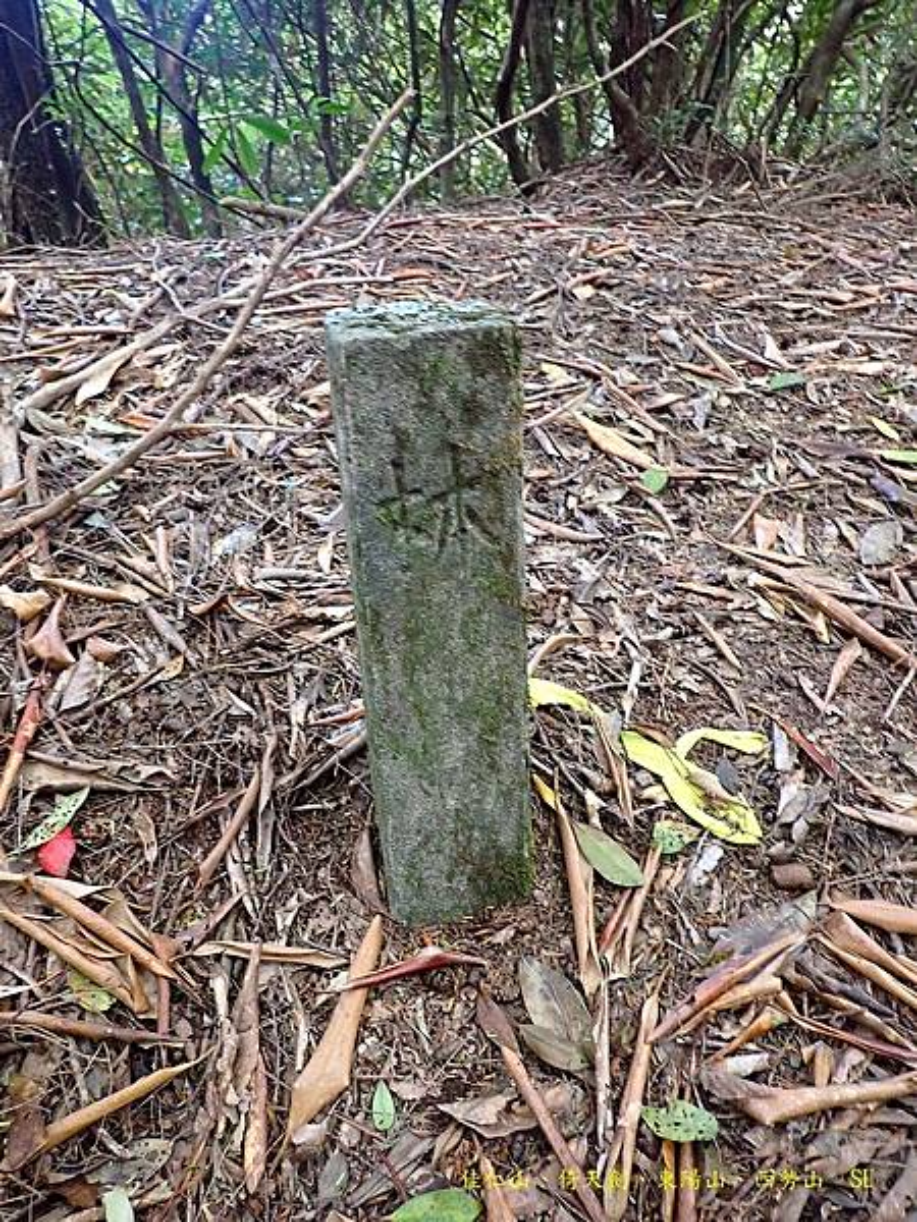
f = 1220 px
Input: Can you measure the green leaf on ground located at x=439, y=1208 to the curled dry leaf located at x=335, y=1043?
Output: Best guess: 4.3 inches.
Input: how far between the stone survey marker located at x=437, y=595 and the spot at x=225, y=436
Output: Estimated: 19.3 inches.
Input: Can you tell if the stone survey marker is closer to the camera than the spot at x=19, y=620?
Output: Yes
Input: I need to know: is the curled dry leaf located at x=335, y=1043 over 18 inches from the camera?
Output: Yes
